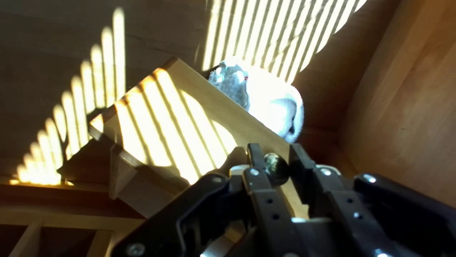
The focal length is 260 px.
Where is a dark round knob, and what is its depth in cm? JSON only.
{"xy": [278, 171], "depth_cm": 15.9}
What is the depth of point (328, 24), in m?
0.341
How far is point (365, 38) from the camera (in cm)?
35.5
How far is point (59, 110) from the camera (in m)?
0.384
